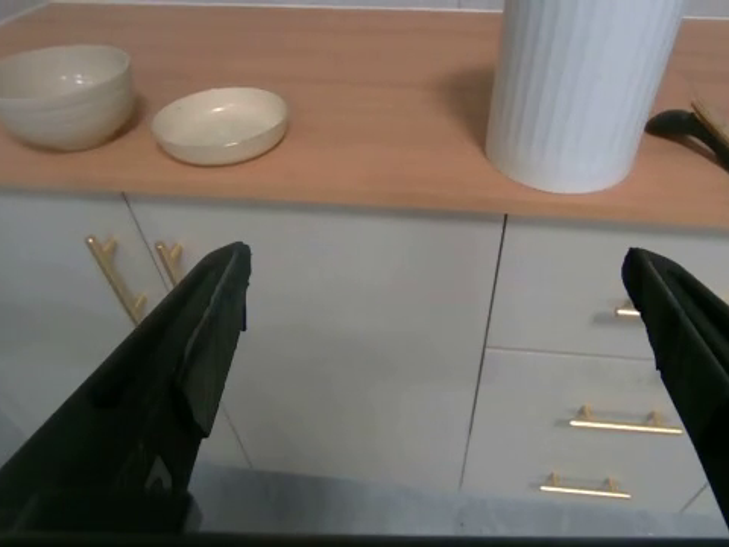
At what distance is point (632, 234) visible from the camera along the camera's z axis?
1.388 feet

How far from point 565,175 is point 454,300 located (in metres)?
0.175

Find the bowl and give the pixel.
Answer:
(52, 94)

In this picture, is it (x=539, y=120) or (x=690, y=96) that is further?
(x=690, y=96)

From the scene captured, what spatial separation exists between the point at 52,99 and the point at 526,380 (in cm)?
55.4

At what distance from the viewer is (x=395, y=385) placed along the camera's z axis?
63.8cm

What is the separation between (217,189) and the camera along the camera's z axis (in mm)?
437

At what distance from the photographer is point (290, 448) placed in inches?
32.10

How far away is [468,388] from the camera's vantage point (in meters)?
0.619

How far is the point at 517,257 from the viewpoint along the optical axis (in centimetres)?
46.0

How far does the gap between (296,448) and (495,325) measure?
0.437 meters

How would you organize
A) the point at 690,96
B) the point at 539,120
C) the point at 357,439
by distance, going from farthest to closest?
1. the point at 357,439
2. the point at 690,96
3. the point at 539,120

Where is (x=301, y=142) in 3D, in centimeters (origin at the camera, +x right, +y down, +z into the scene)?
(-5.8, -12.5, 48.0)

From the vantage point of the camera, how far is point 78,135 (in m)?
0.476

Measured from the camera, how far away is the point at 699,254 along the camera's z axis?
424 mm

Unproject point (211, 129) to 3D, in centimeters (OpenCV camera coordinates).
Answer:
(-15.0, -14.3, 50.8)

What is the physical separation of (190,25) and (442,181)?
58.9 centimetres

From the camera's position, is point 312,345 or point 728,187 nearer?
point 728,187
